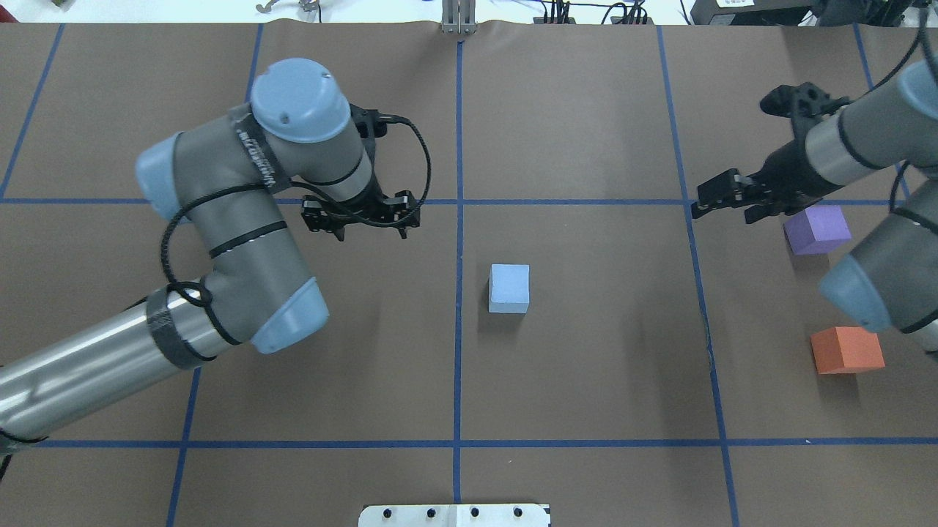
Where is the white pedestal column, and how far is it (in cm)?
(369, 514), 70.9 cm
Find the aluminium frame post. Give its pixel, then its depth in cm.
(458, 17), 99.1 cm
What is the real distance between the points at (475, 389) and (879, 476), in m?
0.61
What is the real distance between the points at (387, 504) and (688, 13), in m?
1.21
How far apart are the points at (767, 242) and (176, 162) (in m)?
0.88
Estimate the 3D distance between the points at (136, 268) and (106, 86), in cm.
39.6
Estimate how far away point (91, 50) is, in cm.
100.8
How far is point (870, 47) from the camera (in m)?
1.03
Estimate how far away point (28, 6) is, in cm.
116.2
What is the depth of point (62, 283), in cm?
83.1
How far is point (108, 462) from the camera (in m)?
0.74
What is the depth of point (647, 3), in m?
1.19
